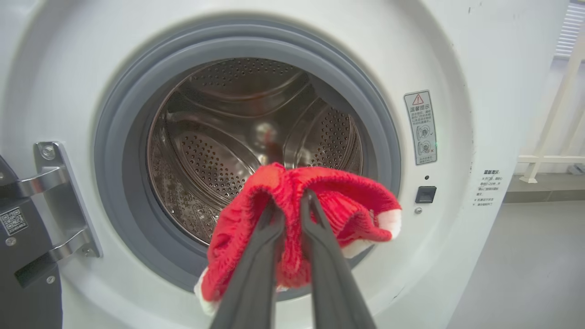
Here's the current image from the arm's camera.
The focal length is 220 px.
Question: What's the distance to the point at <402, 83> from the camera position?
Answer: 0.213 m

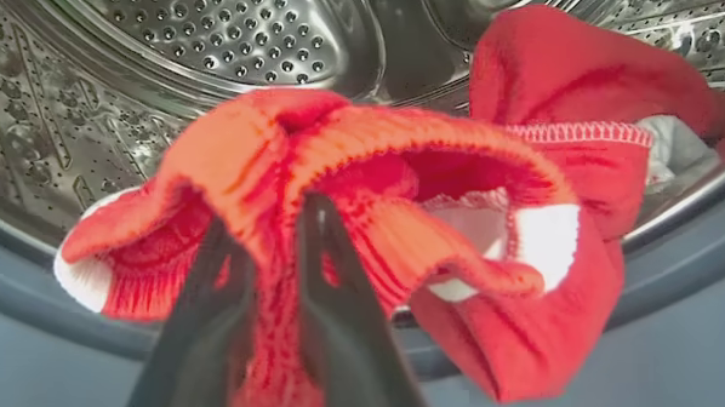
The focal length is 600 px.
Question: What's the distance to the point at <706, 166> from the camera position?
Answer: 0.200 m

